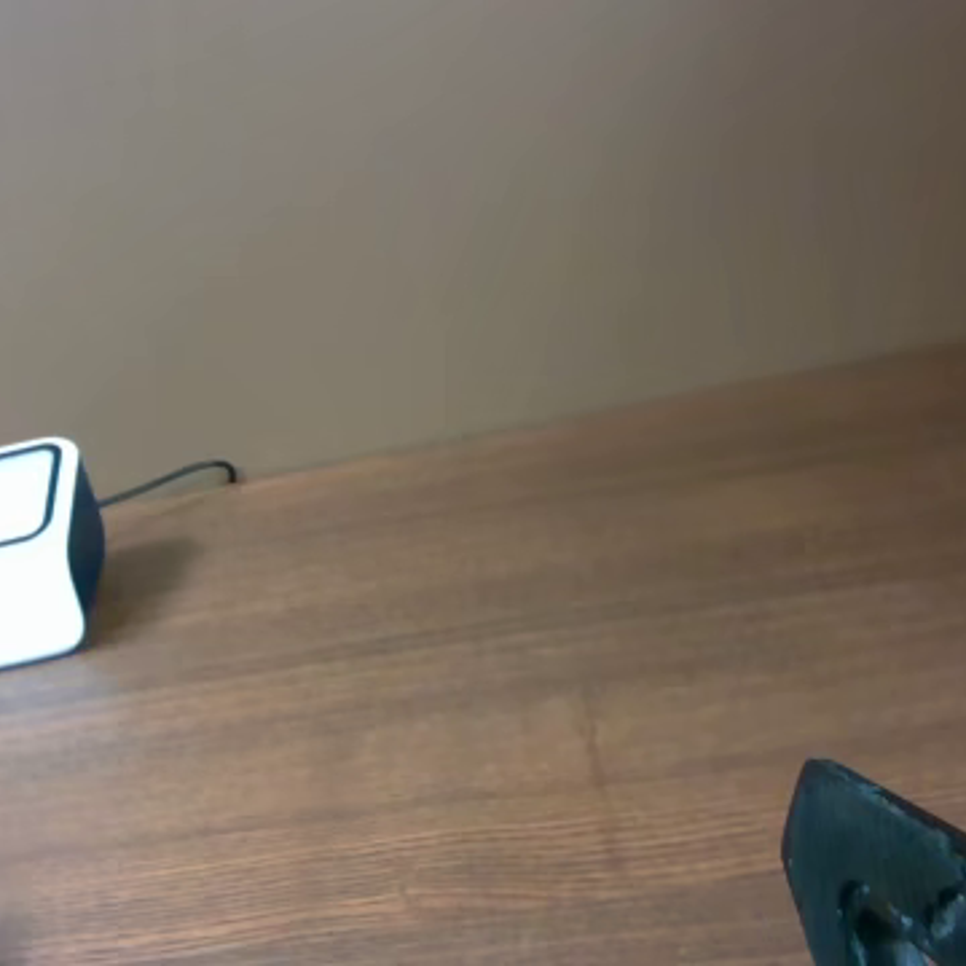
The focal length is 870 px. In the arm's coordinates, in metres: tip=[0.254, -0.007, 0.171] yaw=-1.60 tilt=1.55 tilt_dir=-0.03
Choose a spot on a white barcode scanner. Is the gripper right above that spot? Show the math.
White barcode scanner: at (14, 546)
Going straight down, the gripper lands: below the picture
Error right in the picture ~ -0.221 m
Error up in the picture ~ 0.334 m
Picture right, in the arm's axes = (cos(yaw), sin(yaw)) = (cos(-1.60), sin(-1.60)) = (-0.029, -1.000)
Picture up, in the arm's axes = (-sin(yaw), cos(yaw)) = (1.000, -0.029)
Move = error right * picture right + error up * picture up = -0.221 * (-0.029, -1.000) + 0.334 * (1.000, -0.029) = (0.340, 0.211) m
Goal = tip + move = (0.254, -0.007) + (0.340, 0.211) = (0.594, 0.204) m
Length of the move = sqrt(0.340**2 + 0.211**2) = 0.400 m
Lined up (within 0.02 m)? 0.400 >= 0.02, so no
